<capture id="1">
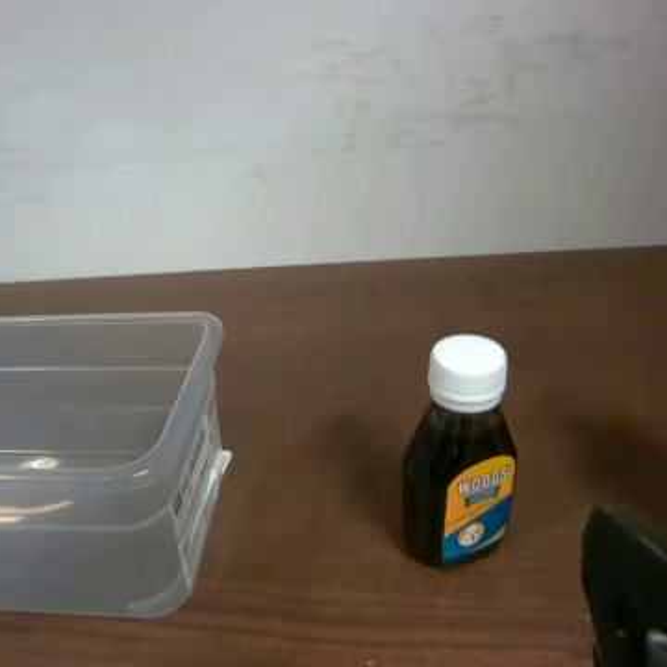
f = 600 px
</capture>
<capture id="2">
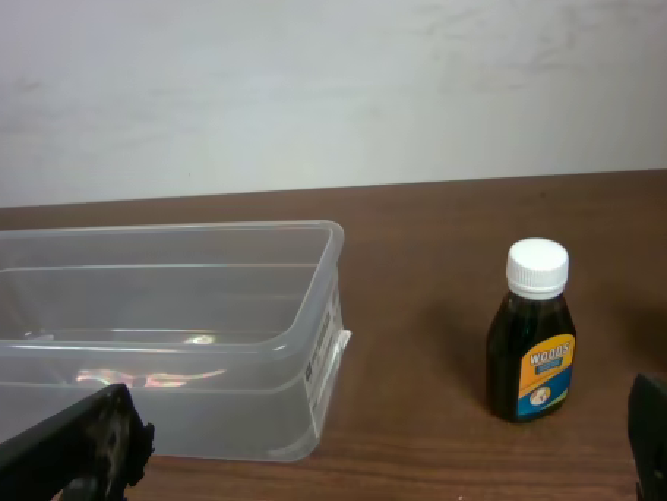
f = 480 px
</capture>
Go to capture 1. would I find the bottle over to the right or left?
right
